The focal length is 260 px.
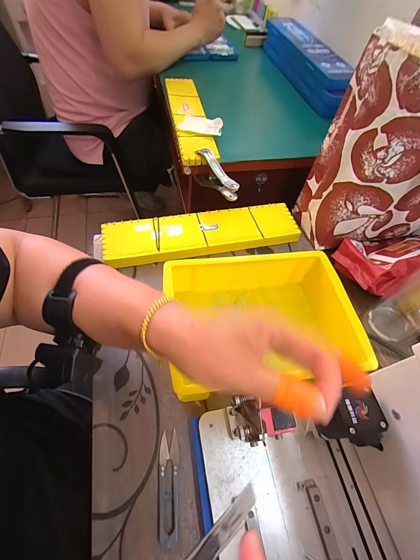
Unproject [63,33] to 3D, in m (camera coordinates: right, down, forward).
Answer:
(-0.404, -0.676, 0.726)

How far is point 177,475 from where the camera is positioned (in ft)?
0.943

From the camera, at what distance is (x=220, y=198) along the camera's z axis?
2.785 feet

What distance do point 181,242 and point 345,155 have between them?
0.282 metres

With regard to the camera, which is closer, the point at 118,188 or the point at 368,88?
the point at 368,88

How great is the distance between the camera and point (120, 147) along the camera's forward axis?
882 mm

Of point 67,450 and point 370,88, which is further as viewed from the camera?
point 370,88

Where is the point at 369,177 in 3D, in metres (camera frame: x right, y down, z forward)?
(0.227, -0.146, 0.390)

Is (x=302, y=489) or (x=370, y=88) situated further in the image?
(x=370, y=88)

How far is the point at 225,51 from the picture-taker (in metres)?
0.928

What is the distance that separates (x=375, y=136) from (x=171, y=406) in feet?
1.461

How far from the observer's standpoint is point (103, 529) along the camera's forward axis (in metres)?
0.260

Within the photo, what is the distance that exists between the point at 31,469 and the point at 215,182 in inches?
19.06

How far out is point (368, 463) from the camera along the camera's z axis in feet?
0.902

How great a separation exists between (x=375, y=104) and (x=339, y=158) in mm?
77

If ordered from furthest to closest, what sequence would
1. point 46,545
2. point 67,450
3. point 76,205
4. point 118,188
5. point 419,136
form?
1. point 76,205
2. point 118,188
3. point 419,136
4. point 67,450
5. point 46,545

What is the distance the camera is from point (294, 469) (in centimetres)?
28.8

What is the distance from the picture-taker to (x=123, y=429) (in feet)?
1.020

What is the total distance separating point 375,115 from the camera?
35.5 cm

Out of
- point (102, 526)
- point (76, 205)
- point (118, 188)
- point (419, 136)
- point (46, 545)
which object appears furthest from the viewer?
point (76, 205)

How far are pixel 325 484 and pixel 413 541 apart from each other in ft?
0.248

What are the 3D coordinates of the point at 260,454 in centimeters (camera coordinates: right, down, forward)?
(5.6, 19.7, 29.2)

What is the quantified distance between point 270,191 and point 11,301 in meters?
0.537
